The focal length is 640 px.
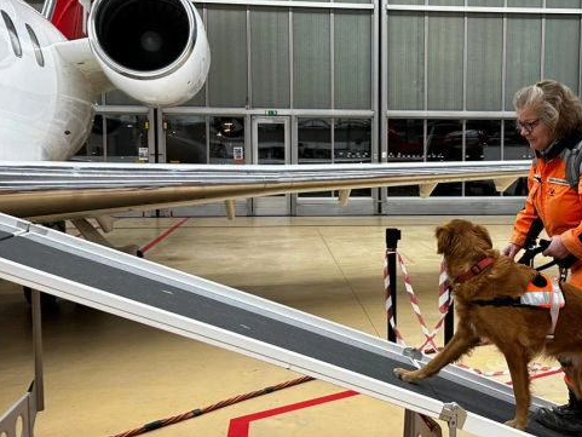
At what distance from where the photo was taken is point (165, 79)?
835cm

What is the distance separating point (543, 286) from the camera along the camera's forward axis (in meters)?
2.35

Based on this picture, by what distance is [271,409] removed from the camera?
4550mm

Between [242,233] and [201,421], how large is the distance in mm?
10649

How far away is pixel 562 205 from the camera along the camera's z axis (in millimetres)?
2869

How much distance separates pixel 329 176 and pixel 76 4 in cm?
675

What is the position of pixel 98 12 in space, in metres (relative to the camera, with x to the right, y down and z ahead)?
(-2.42, -2.63, 8.54)

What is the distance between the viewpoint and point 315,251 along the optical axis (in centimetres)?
1197

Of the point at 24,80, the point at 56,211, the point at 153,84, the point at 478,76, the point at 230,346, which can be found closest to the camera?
the point at 230,346

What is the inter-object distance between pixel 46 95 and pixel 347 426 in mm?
5571

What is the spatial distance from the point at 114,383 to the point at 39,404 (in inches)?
66.1

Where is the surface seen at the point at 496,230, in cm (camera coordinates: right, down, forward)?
(498, 30, 1509)

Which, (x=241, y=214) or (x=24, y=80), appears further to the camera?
(x=241, y=214)

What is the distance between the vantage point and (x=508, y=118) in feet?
59.1

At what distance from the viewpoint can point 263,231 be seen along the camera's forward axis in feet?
49.6

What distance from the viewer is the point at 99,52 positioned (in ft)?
27.2

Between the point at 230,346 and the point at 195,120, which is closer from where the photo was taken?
the point at 230,346

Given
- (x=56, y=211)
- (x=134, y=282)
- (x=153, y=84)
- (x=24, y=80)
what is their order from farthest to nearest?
(x=153, y=84) > (x=24, y=80) > (x=56, y=211) > (x=134, y=282)

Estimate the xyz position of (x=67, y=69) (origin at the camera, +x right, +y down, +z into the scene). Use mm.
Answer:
(-2892, -1957, 8867)

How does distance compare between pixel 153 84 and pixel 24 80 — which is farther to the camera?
pixel 153 84

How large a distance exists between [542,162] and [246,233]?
12195 mm

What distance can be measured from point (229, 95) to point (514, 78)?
27.0 feet

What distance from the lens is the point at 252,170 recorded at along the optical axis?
21.8 feet
